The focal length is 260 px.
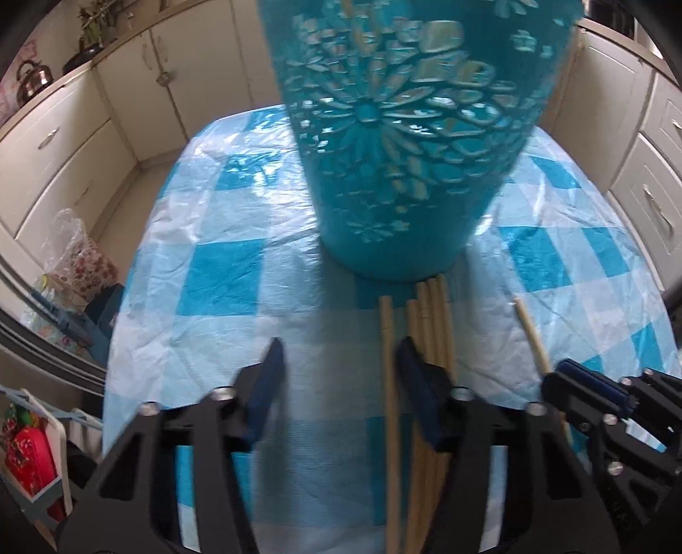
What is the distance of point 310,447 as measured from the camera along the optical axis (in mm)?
101

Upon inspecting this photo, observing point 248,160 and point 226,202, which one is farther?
point 248,160

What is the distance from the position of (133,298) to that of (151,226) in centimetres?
6.7

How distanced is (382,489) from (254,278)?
13.4cm

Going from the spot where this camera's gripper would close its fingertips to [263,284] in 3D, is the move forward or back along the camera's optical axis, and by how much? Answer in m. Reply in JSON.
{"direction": "forward", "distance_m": 0.019}

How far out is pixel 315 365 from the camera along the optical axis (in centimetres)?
12.4

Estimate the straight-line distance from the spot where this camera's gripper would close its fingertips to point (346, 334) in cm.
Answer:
0.7

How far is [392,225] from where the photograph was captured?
106 mm

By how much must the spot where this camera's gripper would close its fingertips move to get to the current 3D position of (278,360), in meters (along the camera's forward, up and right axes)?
(-0.020, -0.002, -0.027)

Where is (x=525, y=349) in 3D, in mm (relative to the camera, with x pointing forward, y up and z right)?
(118, -41, 106)

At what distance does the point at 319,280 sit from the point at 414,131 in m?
0.101

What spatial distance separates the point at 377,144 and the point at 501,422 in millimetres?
97

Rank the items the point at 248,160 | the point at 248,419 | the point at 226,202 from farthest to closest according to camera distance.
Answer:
the point at 248,160
the point at 226,202
the point at 248,419

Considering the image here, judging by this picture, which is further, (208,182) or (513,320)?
(208,182)

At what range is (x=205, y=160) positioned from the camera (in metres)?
0.223

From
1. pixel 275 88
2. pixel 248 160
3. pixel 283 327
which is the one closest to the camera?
pixel 283 327

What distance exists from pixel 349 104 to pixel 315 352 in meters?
0.109

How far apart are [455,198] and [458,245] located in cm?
4.4

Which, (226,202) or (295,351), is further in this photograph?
(226,202)

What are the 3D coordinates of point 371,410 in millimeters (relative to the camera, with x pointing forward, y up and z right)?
(110, -62, 15)

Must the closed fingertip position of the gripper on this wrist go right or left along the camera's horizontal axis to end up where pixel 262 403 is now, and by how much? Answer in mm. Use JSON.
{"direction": "left", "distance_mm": 27}

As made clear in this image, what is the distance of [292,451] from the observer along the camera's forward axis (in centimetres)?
10.0

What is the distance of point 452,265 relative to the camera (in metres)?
0.152

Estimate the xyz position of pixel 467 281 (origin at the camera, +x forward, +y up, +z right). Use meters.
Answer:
(0.145, -0.003, 0.077)

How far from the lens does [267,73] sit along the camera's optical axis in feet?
2.550

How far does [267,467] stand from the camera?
9.5 cm

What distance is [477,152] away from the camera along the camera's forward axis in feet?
0.224
